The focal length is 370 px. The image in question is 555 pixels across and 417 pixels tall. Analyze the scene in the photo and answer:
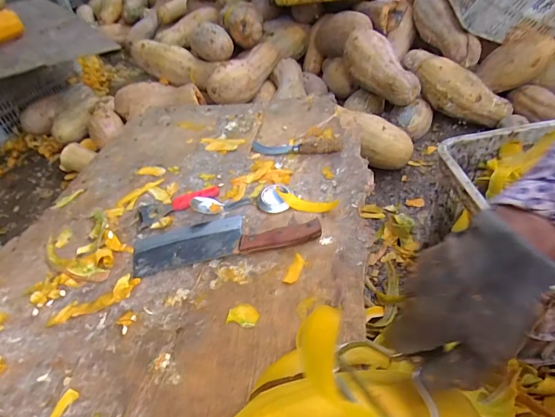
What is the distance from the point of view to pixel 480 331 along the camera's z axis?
0.231 metres

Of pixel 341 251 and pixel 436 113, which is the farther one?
pixel 436 113

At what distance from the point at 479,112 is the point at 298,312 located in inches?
29.87

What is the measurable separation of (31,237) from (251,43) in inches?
33.16

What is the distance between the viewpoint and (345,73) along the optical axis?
1100 millimetres

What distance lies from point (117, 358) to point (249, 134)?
1.559 ft

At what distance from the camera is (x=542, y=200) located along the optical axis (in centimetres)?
23.7

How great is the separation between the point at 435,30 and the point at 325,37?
1.021 feet

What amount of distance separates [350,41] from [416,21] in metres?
0.218

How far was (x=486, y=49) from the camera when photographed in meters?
0.940

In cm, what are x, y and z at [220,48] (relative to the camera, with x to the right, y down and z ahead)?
(-16.7, -46.7, 108.2)

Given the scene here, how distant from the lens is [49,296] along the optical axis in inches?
20.59

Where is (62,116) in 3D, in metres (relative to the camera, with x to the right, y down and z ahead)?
(-0.703, -0.301, 1.213)

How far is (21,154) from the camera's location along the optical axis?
1.220 m

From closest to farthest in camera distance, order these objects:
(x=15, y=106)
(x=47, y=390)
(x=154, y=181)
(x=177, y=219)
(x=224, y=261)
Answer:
(x=47, y=390) → (x=224, y=261) → (x=177, y=219) → (x=154, y=181) → (x=15, y=106)

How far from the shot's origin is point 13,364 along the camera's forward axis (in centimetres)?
46.0

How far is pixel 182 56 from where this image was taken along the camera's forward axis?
1.142 m

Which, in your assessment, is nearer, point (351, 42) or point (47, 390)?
point (47, 390)

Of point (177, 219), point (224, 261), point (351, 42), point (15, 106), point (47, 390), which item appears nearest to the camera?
point (47, 390)

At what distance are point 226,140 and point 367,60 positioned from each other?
1.585ft

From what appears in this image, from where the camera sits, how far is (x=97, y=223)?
60.6 cm

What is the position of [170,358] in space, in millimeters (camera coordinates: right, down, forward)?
(-129, 181, 447)
